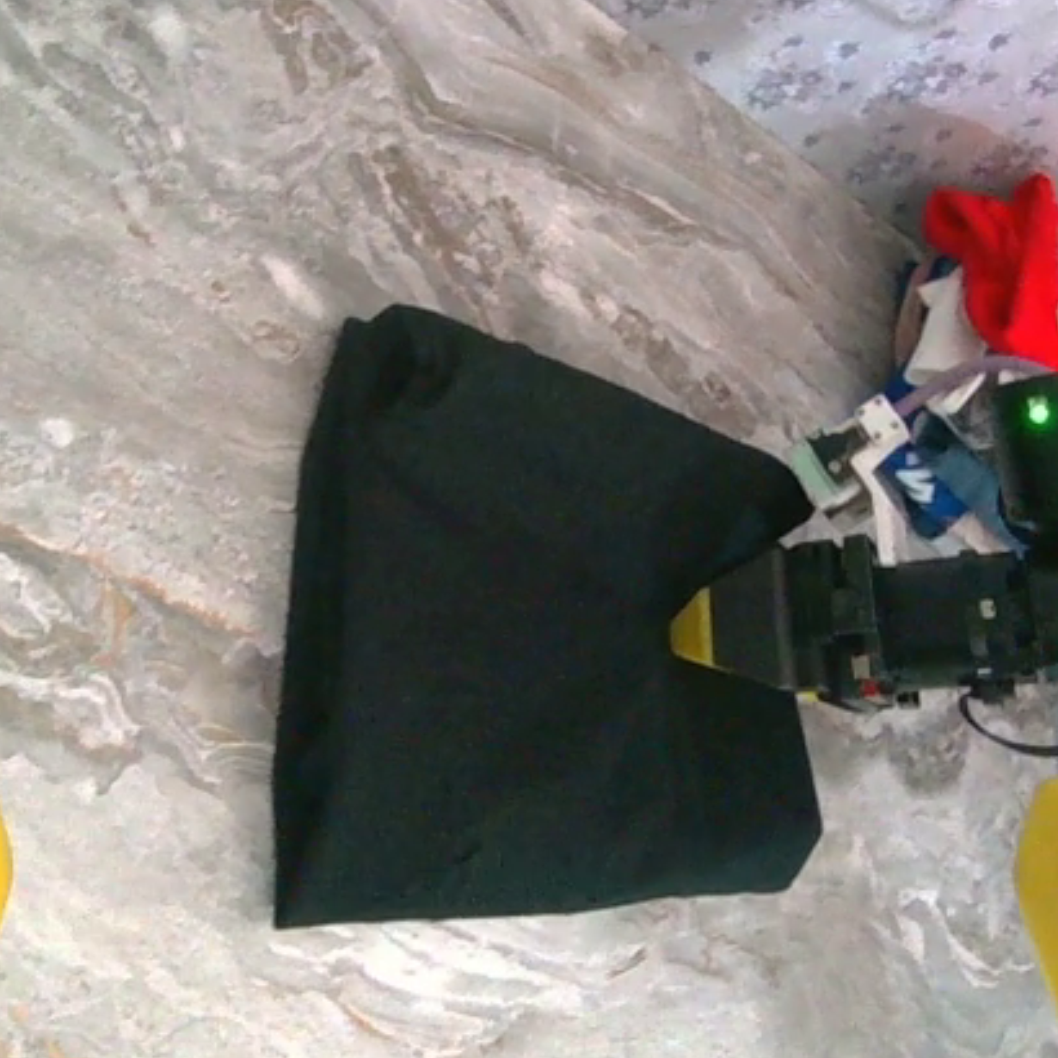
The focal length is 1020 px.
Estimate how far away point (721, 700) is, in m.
0.476
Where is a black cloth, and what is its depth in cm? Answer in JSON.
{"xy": [501, 749], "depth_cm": 39.9}
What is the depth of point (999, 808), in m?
0.682
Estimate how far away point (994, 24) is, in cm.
58.6
